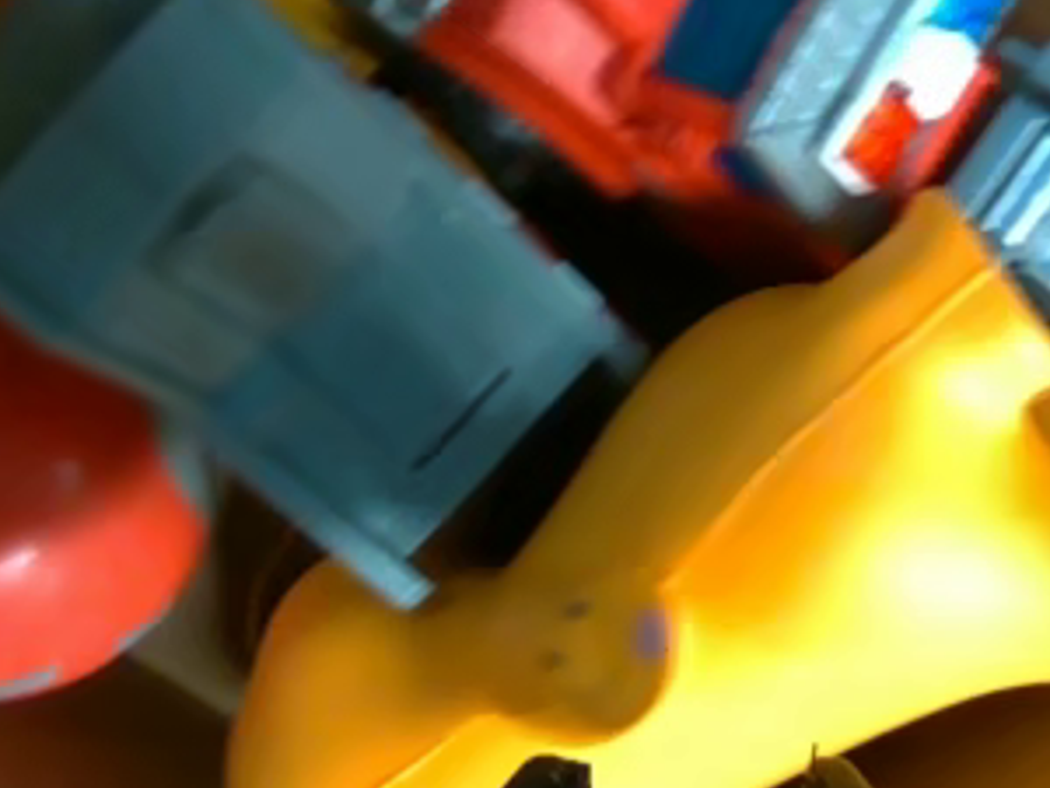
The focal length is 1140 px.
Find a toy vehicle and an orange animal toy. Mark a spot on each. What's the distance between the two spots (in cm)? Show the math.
Toy vehicle: at (232, 232), depth ~ 12.9 cm
Orange animal toy: at (855, 541), depth ~ 12.7 cm
Offset across the image ~ 7.9 cm
Depth offset = 12.9 - 12.7 = 0.2 cm
Straight-line distance = sqrt(offset across the image**2 + depth offset**2) = sqrt(7.9**2 + 0.2**2) = 7.9 cm
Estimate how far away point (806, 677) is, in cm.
13.1
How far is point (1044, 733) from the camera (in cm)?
14.8
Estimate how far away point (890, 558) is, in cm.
12.8
